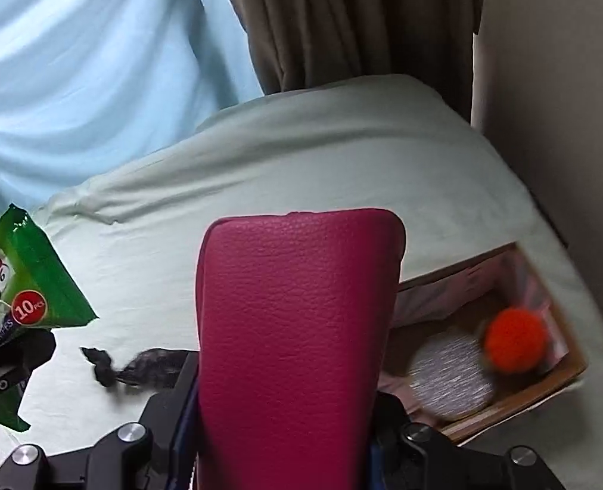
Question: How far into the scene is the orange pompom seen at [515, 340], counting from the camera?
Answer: 30.1 centimetres

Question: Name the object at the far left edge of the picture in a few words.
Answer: A shiny green packet

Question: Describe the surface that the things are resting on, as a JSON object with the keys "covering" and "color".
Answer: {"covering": "fabric sheet", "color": "pale grey-green"}

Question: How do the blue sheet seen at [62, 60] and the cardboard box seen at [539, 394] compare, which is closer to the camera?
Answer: The cardboard box

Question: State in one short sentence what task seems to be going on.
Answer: A gripper seems to be picking up or moving an item over a bed-like surface, near an open box.

